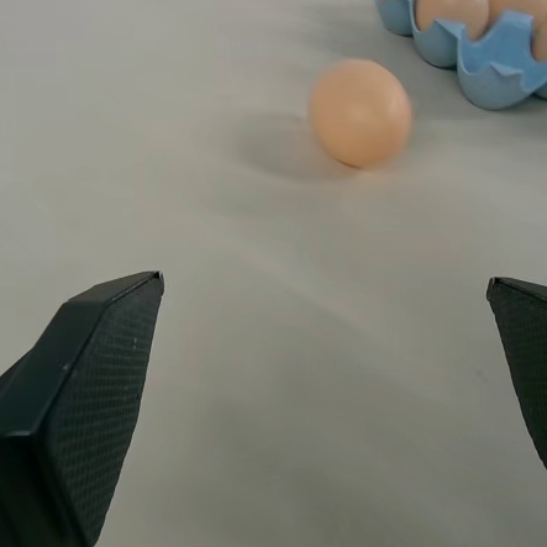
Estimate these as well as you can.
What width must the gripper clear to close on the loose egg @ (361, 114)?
The loose egg @ (361, 114) is approximately 4.1 cm in width.
